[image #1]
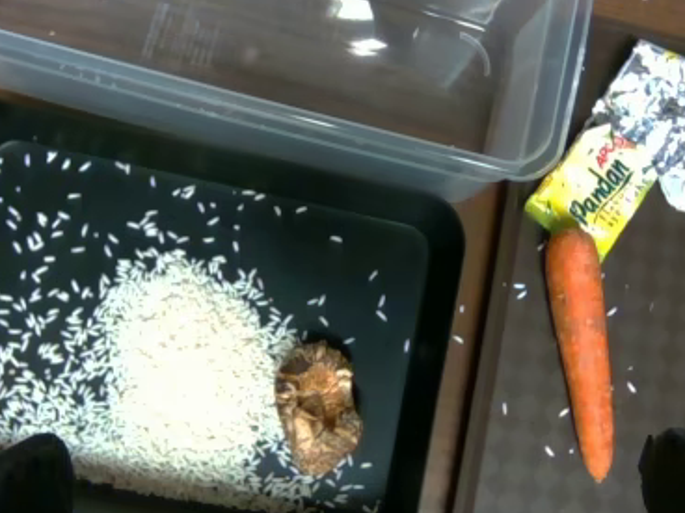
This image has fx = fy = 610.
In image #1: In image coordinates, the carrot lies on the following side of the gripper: right.
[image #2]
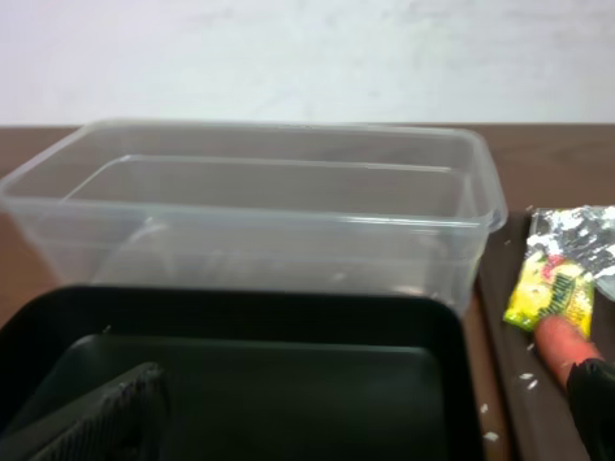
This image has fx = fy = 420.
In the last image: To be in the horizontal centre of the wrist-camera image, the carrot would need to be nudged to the left.
